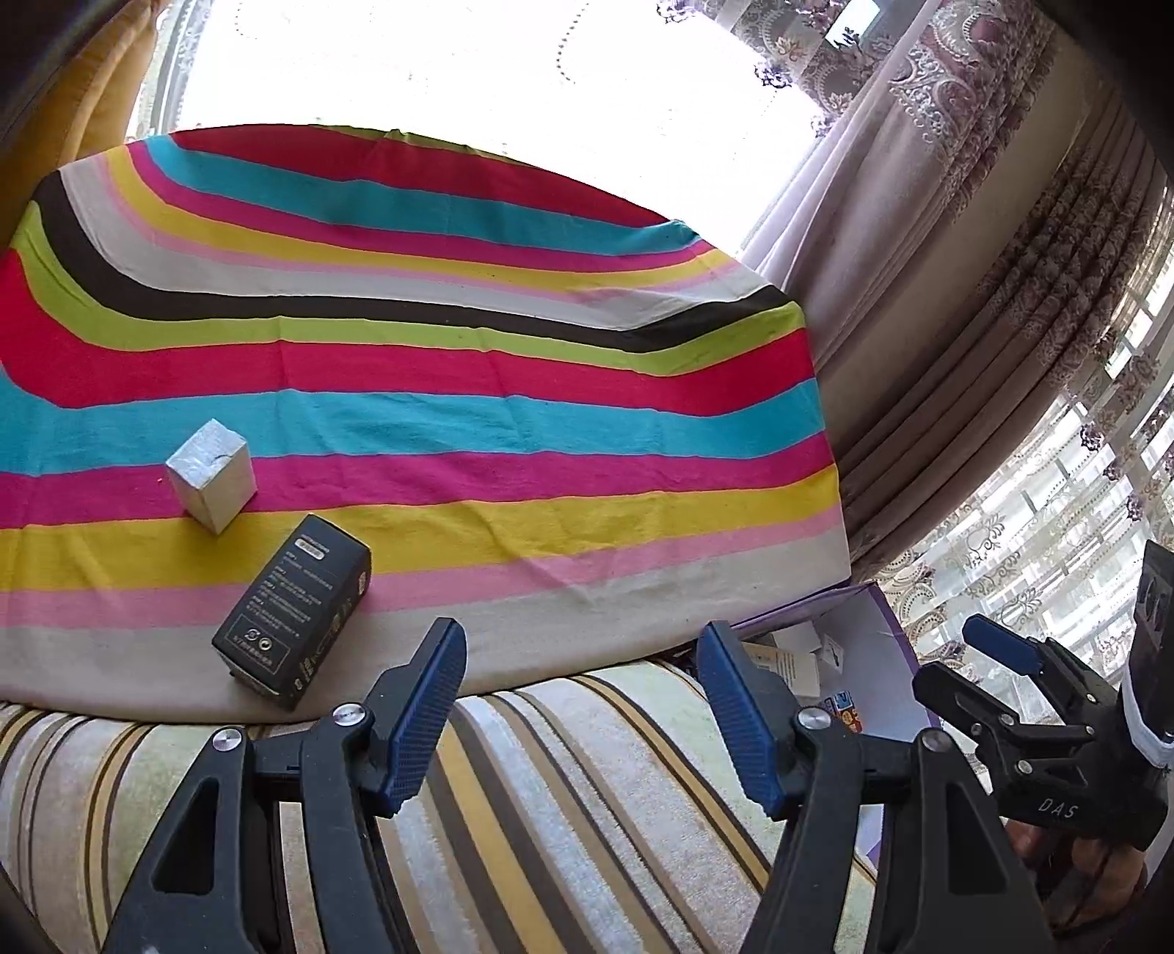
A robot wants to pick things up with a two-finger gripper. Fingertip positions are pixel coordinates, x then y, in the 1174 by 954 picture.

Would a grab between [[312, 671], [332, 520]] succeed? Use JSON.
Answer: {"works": false, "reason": "finger_hits_object"}

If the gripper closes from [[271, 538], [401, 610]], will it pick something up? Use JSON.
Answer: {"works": true}

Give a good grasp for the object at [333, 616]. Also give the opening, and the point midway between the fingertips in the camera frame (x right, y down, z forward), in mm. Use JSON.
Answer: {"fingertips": [[244, 586], [368, 645]], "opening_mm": 71, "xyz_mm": [-130, 51, 181]}

